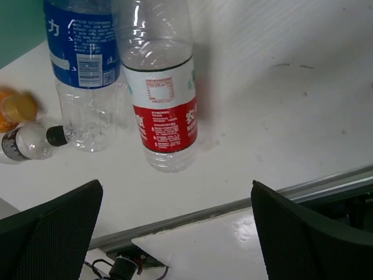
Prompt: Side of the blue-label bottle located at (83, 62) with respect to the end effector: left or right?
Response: left

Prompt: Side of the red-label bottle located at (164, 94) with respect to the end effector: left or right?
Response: left

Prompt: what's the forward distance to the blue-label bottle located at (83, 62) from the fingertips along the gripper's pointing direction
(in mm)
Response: ~121 millimetres

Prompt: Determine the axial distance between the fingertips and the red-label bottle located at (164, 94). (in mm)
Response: ~93 millimetres

